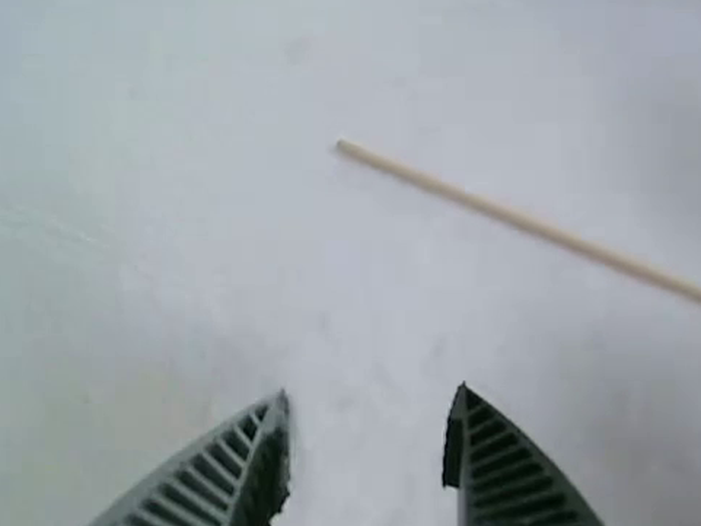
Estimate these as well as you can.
What's the range from the camera to point (24, 318), in cm? Round it.
about 25 centimetres
Please identify which of point (166, 67) and point (168, 200) is nearest the camera.
point (168, 200)
If you stretched a string from point (168, 200) straight to point (166, 67), how long would it be, in cm? Round it.
about 8 centimetres
What distance separates point (532, 238) from the camera, in cm? Round it.
about 27 centimetres
